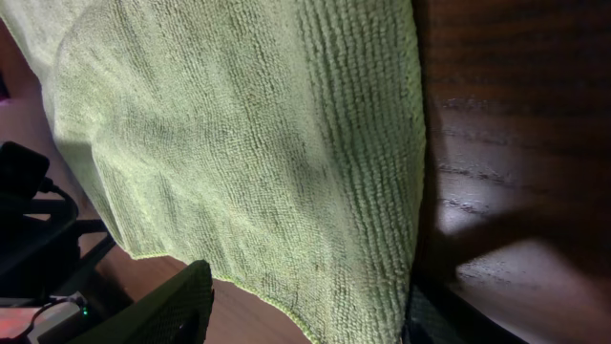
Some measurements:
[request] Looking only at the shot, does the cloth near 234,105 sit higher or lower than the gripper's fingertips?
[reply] Higher.
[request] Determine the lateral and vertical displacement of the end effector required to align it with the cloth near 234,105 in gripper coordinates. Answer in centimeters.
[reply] 2.5 cm left; 4.6 cm up.
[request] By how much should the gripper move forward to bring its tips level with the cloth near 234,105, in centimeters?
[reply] 3.9 cm.
